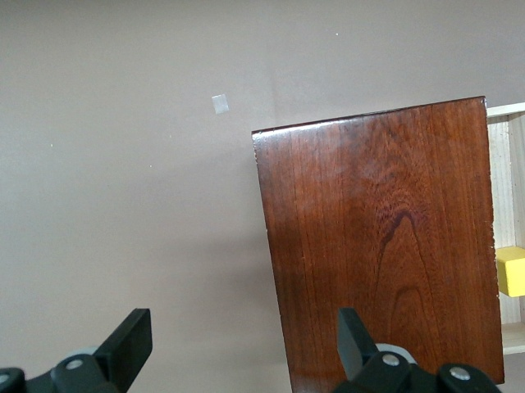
How far apart are the fingertips and the glossy mahogany-coloured wooden box @ [378, 198]?
(A) 74 mm
(B) 244 mm
(C) 134 mm
(D) 40 mm
B

